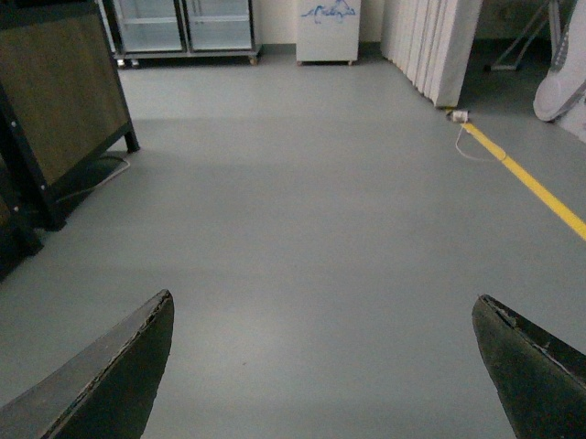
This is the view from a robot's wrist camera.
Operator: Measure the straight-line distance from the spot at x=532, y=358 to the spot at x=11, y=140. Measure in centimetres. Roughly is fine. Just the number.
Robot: 130
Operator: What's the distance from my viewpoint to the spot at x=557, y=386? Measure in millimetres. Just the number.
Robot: 72
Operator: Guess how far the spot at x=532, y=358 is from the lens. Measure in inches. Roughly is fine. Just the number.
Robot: 3
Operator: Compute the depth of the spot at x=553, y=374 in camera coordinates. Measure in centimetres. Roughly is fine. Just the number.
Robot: 7
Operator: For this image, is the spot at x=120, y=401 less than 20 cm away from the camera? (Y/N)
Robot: Y
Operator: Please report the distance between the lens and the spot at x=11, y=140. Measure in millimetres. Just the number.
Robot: 1023
